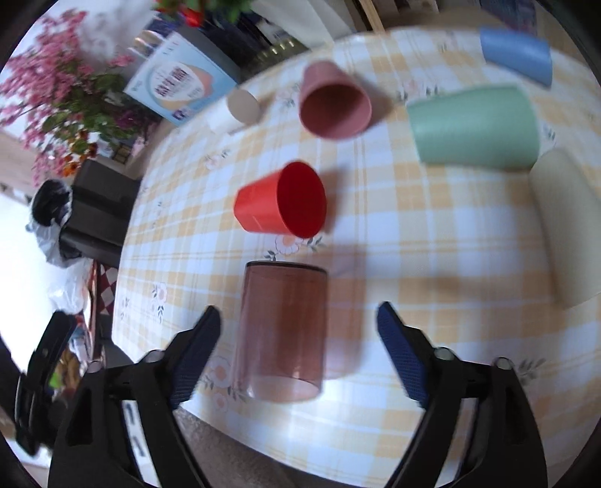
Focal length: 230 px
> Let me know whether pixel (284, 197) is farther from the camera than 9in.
No
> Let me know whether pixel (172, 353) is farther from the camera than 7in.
No
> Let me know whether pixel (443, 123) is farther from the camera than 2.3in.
Yes
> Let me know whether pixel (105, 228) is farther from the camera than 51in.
No
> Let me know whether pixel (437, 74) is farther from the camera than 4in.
Yes
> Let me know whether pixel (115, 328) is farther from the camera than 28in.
No
